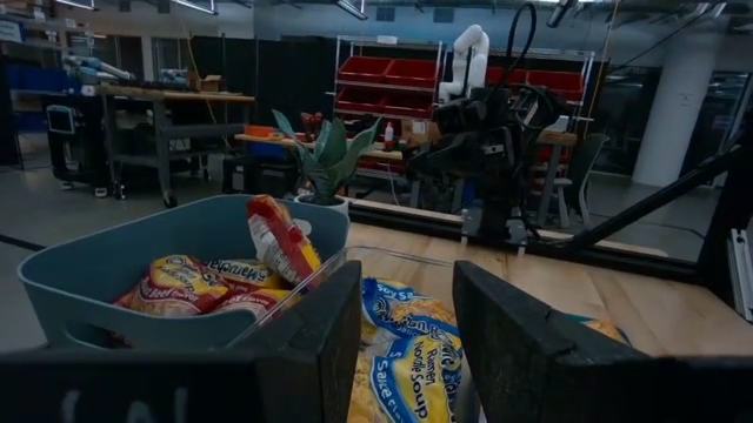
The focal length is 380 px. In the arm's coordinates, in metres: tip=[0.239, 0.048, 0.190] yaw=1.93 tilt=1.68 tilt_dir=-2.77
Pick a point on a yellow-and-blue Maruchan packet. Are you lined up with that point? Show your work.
Yellow-and-blue Maruchan packet: at (404, 315)
Where the gripper would land if lowered straight down: below the image
Gap right in the image ≈ 0.022 m
Gap up in the image ≈ 0.181 m
Image right, in the arm's axes = (cos(yaw), sin(yaw)) = (cos(1.93), sin(1.93)) = (-0.352, 0.936)
Image up, in the arm's axes = (-sin(yaw), cos(yaw)) = (-0.936, -0.352)
Move = gap right × image right + gap up × image up = 0.022 × (-0.352, 0.936) + 0.181 × (-0.936, -0.352) = (-0.177, -0.043) m
Goal = tip + move = (0.239, 0.048) + (-0.177, -0.043) = (0.062, 0.005) m
Distance to move = √((-0.177)² + (-0.043)²) = 0.182 m
Lined up (within 0.02 m)? 0.182 ≥ 0.02, so no
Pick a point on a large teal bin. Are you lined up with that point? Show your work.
Large teal bin: at (82, 272)
Where the gripper would land if lowered straight down: below the image
Gap right in the image ≈ -0.248 m
Gap up in the image ≈ 0.193 m
Image right, in the arm's axes = (cos(yaw), sin(yaw)) = (cos(1.93), sin(1.93)) = (-0.352, 0.936)
Image up, in the arm's axes = (-sin(yaw), cos(yaw)) = (-0.936, -0.352)
Move = gap right × image right + gap up × image up = -0.248 × (-0.352, 0.936) + 0.193 × (-0.936, -0.352) = (-0.093, -0.300) m
Goal = tip + move = (0.239, 0.048) + (-0.093, -0.300) = (0.146, -0.252) m
Distance to move = √((-0.093)² + (-0.300)²) = 0.314 m
Lined up (within 0.02 m)? 0.314 ≥ 0.02, so no
